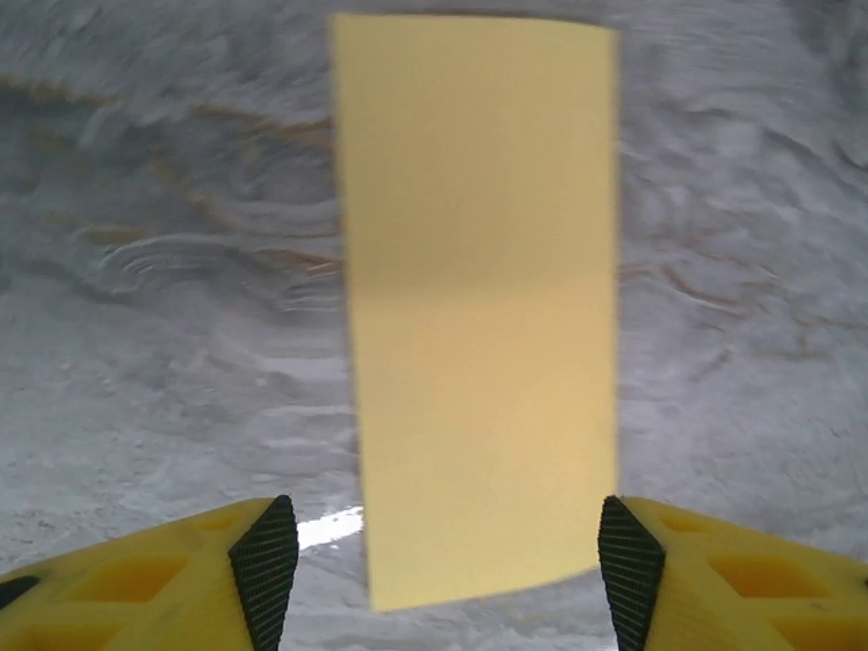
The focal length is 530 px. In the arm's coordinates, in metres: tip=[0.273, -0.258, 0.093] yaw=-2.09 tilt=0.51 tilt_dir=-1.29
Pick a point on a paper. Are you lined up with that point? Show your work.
Paper: pixel (482, 312)
Spot straight below the gripper: (352, 413)
Gap right in the picture ≈ 0.046 m
Gap up in the picture ≈ 0.031 m
Picture right, in the arm's axes = (cos(yaw), sin(yaw)) = (cos(-2.09), sin(-2.09)) = (-0.496, -0.868)
Picture up, in the arm's axes = (-sin(yaw), cos(yaw)) = (0.868, -0.496)
Move = gap right · picture right + gap up · picture up = 0.046 · (-0.496, -0.868) + 0.031 · (0.868, -0.496) = (0.004, -0.055) m
Target = tip + move = (0.273, -0.258) + (0.004, -0.055) = (0.277, -0.313) m
Length of the move = √(0.004² + (-0.055)²) = 0.055 m
Lined up (within 0.02 m)? 0.055 ≥ 0.02, so no
